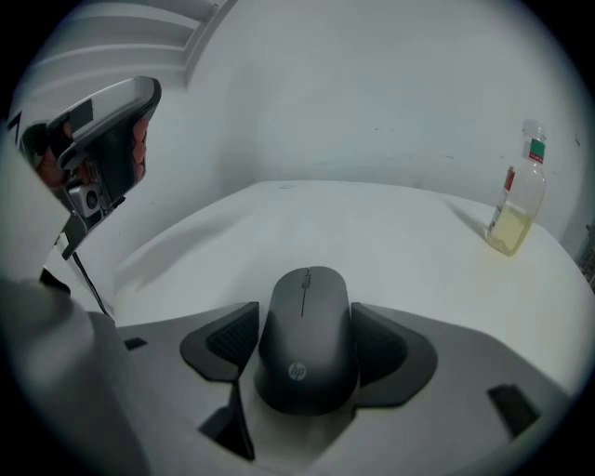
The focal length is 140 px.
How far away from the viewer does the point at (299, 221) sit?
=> 245 mm
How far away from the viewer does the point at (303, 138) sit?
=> 497 mm
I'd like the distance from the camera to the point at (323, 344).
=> 65 mm
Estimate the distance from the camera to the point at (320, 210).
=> 274 mm
